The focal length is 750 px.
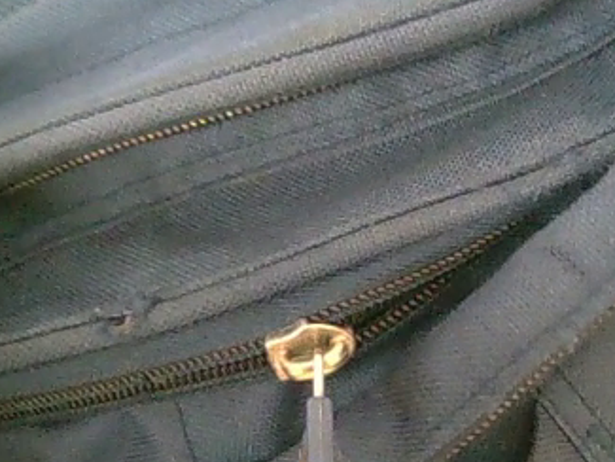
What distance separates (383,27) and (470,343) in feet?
0.172

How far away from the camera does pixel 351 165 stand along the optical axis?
0.128 m

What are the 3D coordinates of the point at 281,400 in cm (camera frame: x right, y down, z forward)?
(-0.5, 3.1, 13.4)

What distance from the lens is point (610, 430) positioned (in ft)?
0.438

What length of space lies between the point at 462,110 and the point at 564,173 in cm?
2.0

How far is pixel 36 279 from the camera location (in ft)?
0.468

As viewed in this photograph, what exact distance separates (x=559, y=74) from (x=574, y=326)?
4.3 centimetres

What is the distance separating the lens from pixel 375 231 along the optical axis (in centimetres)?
12.5

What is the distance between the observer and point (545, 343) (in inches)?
4.51

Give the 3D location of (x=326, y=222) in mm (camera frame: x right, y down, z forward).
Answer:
(3, -1, 128)

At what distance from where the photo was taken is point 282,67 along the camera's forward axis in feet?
0.402

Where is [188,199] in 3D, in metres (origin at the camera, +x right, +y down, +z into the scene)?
(-0.021, -0.005, 0.134)

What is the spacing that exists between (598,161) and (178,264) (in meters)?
0.074

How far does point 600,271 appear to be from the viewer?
113mm

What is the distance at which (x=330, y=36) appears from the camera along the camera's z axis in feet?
0.399

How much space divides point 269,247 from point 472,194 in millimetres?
36

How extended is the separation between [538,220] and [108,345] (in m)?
0.080

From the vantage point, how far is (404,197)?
0.126 meters
